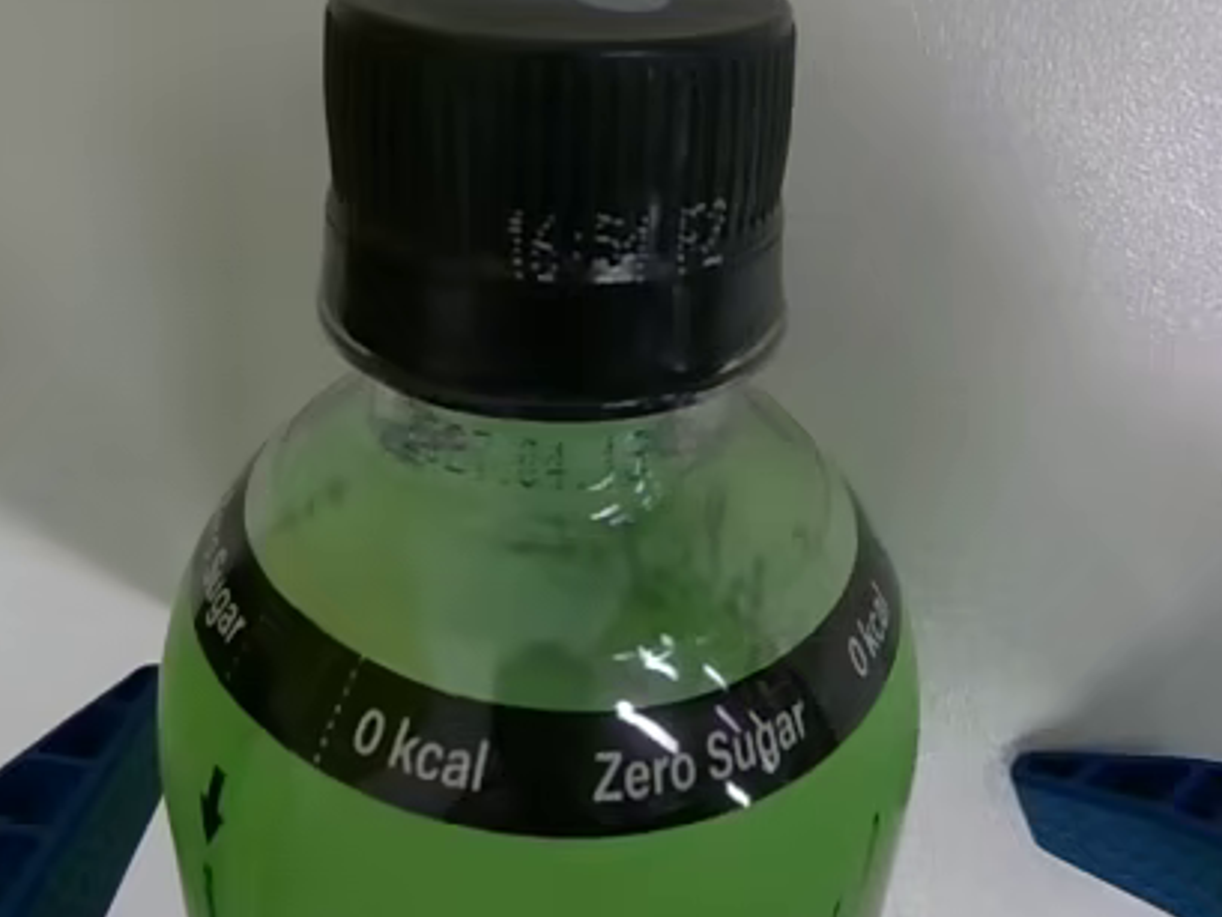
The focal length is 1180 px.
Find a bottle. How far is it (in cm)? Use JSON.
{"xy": [539, 781], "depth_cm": 7.1}
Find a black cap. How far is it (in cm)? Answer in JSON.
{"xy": [578, 183], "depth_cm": 6.5}
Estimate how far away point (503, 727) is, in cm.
7.1
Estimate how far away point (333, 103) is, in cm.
7.0
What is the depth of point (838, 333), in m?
0.114
